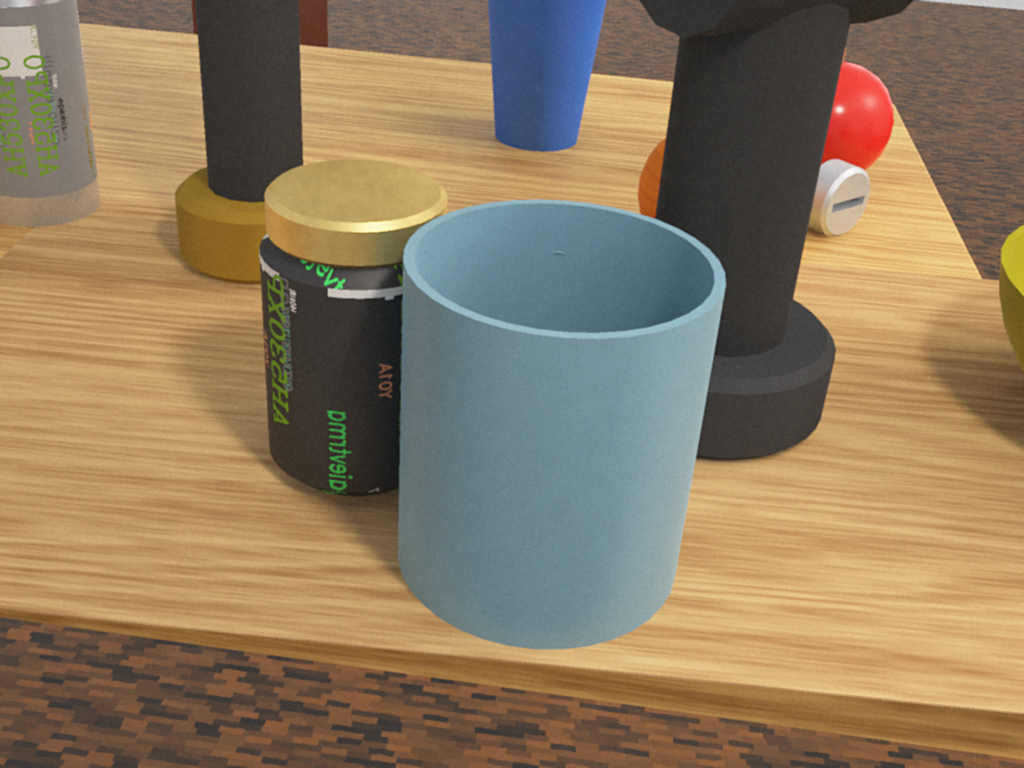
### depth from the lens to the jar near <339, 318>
36.0cm

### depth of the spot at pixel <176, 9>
380.1cm

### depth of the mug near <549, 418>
30.3cm

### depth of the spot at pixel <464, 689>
133.5cm

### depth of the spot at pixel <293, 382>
37.8cm

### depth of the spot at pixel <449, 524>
33.3cm

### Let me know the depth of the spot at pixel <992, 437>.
46.1cm

